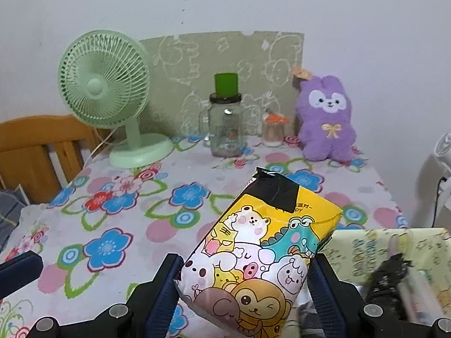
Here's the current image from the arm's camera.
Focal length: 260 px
[request] Suppose the cartoon-printed tissue pack at (244, 276) is rotated so it points at the purple plush toy at (327, 134). Does it then point right or left in the camera's view?
A: right
B: left
[reply] A
[request] Would a block dropped immediately to the image-right of the cartoon-printed tissue pack at (244, 276) crowd the space between the cartoon-printed tissue pack at (244, 276) and the purple plush toy at (327, 134)?
A: no
B: yes
[reply] B
[request] Standing equally far from each, which of the cartoon-printed tissue pack at (244, 276) or the purple plush toy at (327, 134) would call for the shorter focal length to fill the shot?
A: the purple plush toy
B: the cartoon-printed tissue pack
[reply] A
[request] The purple plush toy at (327, 134) is bigger than the cartoon-printed tissue pack at (244, 276) in real life: true or false?
A: true
B: false
[reply] A
